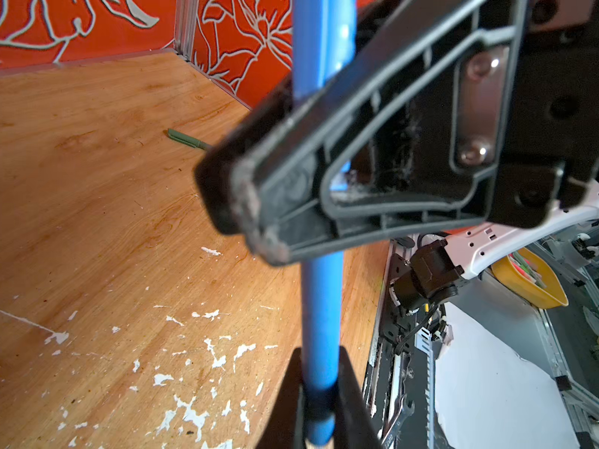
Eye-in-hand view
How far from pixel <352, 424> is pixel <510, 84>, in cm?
9 cm.

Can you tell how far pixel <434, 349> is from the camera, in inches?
18 in.

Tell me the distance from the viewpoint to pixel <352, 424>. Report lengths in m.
0.06 m.

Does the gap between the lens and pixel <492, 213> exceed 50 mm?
Yep.

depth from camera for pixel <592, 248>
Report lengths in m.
0.92 m.

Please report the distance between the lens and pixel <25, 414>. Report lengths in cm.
25 cm.

